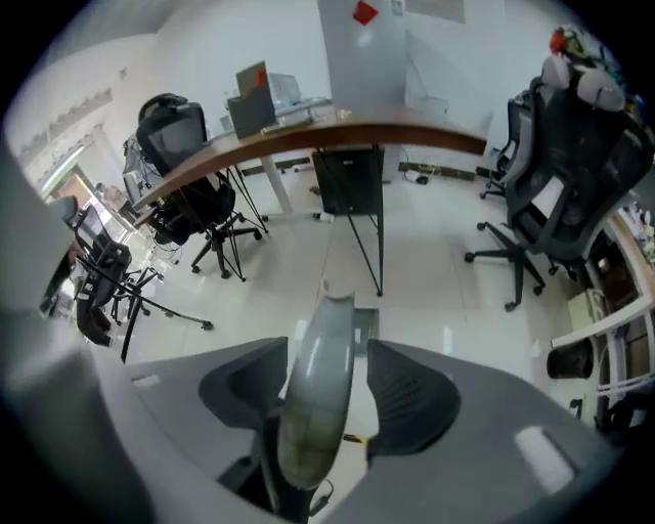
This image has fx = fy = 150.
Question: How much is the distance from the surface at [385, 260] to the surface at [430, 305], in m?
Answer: Roughly 0.358 m in a straight line.

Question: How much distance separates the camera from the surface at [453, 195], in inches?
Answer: 46.6 in.

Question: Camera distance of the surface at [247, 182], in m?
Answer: Close to 1.939 m.

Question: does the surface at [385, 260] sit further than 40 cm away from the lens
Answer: Yes.

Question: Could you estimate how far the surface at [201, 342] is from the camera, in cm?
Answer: It's 74.2 cm away.

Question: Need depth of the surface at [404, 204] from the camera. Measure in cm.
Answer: It's 117.3 cm away.

